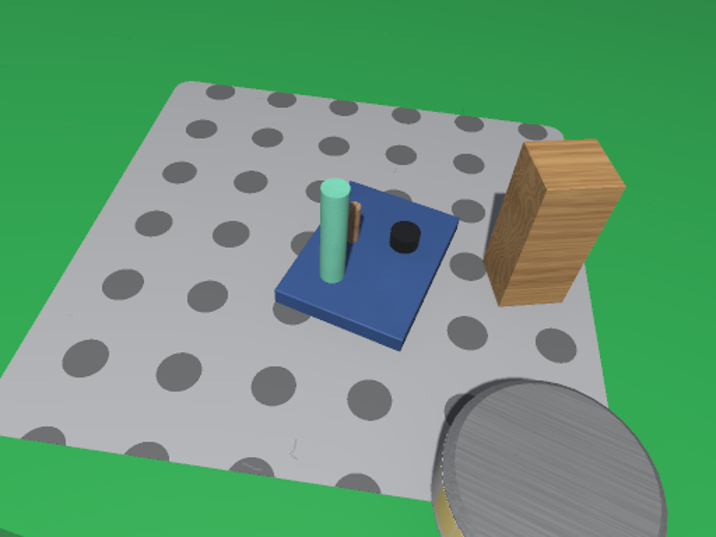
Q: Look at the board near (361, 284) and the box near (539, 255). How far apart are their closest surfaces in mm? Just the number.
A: 21
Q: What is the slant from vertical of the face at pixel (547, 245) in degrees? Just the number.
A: 0
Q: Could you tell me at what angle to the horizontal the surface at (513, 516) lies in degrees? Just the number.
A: 0
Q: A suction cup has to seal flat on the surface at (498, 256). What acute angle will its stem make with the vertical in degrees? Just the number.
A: 90
